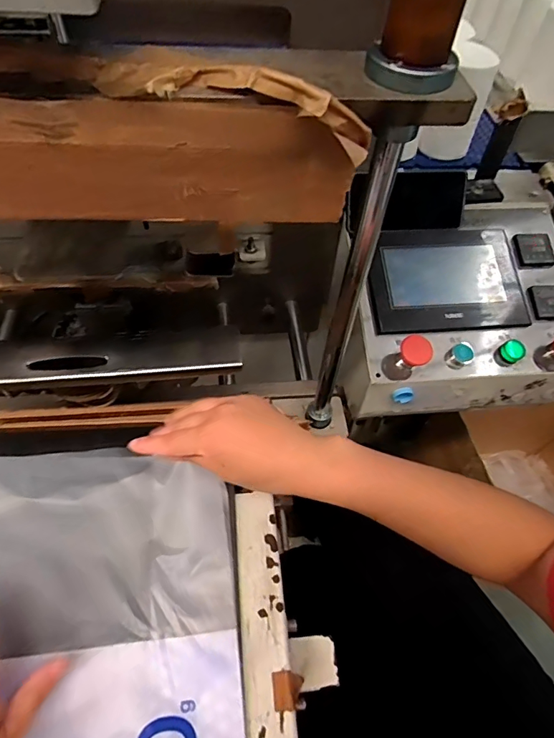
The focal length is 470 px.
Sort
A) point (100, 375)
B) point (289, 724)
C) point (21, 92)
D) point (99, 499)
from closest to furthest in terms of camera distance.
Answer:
point (21, 92)
point (289, 724)
point (99, 499)
point (100, 375)

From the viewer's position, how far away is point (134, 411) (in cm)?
54.5

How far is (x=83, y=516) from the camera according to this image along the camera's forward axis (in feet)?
1.30

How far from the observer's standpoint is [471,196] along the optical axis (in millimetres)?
696

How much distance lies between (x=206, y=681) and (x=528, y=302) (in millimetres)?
588

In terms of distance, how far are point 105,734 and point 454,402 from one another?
530mm

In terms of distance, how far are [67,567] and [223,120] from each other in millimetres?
344

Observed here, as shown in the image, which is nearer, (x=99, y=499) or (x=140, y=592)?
(x=140, y=592)

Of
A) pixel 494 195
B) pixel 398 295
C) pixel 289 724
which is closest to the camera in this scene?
pixel 289 724

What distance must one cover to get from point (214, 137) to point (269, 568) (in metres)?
0.32

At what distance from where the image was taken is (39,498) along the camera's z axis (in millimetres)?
401

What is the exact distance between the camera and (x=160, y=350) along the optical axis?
1.730 ft

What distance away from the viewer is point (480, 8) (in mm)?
1030

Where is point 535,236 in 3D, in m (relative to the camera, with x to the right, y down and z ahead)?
(0.366, -0.187, 0.676)

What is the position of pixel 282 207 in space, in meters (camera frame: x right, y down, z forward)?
(0.003, -0.107, 0.318)

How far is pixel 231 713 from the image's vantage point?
32.3 cm

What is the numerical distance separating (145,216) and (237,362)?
23.4 centimetres

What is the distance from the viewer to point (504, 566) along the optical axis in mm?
371

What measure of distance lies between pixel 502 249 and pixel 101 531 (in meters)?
0.61

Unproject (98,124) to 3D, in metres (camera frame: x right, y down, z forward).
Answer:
(-0.097, -0.132, 0.262)

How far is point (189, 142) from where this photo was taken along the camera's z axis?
0.899 ft

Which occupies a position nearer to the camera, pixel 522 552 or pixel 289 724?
pixel 289 724

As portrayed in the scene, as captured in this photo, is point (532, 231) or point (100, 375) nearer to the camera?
point (100, 375)
